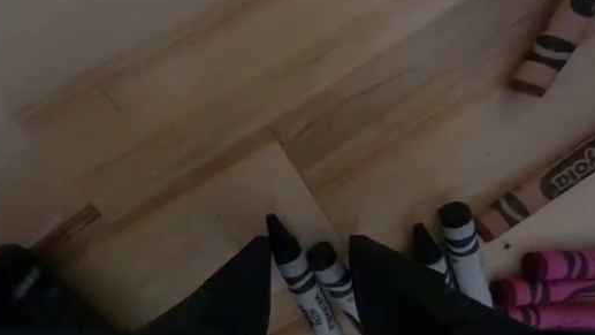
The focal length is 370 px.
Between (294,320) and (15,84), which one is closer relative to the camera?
(15,84)

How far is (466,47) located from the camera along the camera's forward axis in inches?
3.65

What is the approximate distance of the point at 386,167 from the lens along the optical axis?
0.330 feet

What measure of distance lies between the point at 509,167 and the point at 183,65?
0.298 ft

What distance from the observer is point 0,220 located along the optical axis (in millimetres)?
89

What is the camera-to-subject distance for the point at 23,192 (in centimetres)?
8.7

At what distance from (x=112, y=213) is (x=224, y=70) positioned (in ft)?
0.152

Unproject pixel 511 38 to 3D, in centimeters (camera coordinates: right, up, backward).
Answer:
(5.2, 3.1, -9.3)

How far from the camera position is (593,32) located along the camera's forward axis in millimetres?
96

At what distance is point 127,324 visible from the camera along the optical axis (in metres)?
0.105

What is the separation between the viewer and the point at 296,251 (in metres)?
0.099

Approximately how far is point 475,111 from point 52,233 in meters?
0.114

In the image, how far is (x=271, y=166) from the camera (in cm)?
9.5

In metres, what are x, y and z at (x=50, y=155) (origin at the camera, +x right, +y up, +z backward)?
(-0.059, 0.003, -0.085)

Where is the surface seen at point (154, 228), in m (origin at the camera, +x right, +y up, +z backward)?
(-0.038, -0.016, -0.096)

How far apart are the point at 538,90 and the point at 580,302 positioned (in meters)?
0.079

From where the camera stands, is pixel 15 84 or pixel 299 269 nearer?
pixel 15 84

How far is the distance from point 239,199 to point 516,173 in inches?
3.06

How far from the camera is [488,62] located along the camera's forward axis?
95mm

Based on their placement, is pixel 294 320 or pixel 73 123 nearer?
pixel 73 123

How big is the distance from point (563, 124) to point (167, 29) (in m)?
0.105
